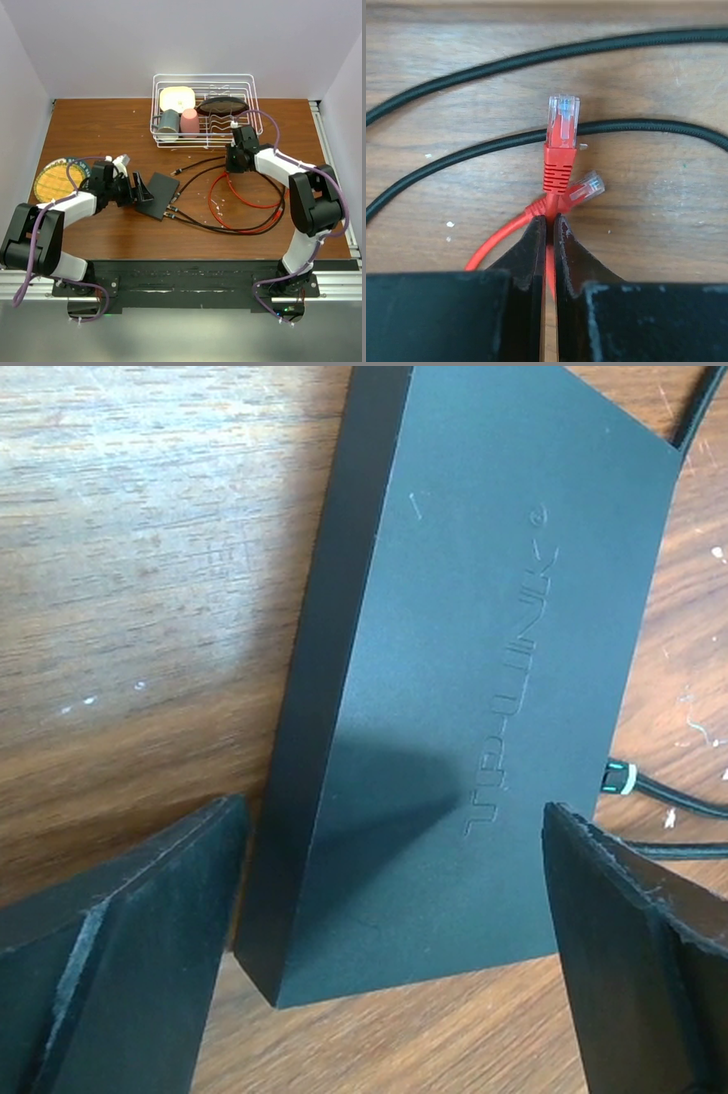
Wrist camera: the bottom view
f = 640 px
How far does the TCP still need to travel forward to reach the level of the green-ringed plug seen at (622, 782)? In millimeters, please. 48 mm
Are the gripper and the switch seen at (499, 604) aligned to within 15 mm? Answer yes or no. no
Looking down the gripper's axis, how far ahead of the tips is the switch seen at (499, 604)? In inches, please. 1.7 in
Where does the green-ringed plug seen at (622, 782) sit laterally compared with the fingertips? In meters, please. right 0.077 m
